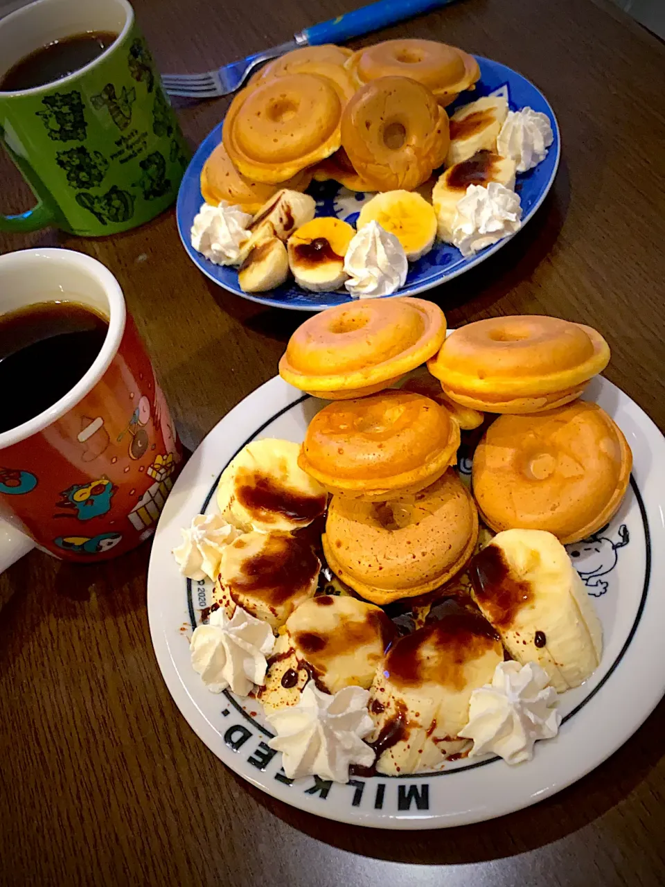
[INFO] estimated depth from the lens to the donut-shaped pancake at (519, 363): 14.1 inches
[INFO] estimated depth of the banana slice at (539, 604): 13.8 inches
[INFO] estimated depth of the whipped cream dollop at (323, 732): 13.1 inches
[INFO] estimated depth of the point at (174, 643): 14.6 inches
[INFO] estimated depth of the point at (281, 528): 15.6 inches
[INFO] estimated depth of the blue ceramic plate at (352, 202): 21.3 inches
